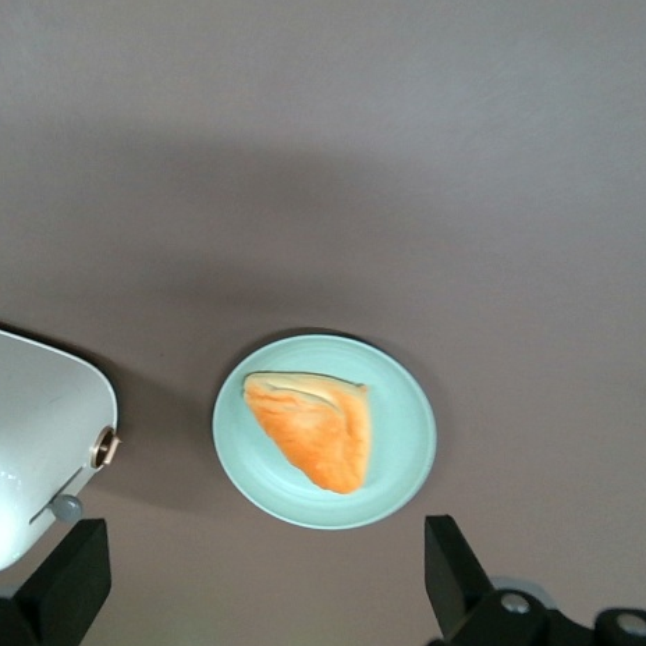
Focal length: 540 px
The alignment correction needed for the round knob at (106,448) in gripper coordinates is 17.5 cm to the left and 9.9 cm down.
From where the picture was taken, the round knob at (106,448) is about 49.1 cm away.
